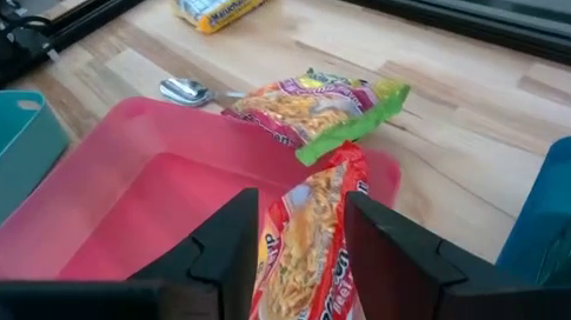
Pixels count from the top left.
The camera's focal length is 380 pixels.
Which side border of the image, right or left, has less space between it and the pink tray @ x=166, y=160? Left.
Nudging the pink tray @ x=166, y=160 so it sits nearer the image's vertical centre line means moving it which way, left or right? Right.
